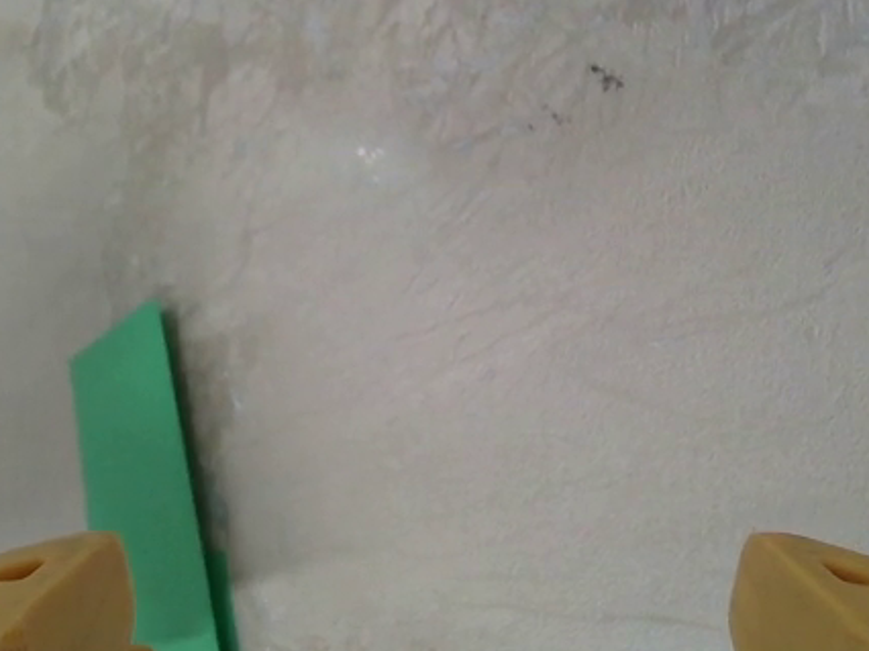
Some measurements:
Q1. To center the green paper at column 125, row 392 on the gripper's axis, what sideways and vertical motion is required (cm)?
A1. left 13.5 / down 12.9

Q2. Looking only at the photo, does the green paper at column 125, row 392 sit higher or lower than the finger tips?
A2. higher

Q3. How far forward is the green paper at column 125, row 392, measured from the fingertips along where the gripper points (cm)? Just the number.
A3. 22.1

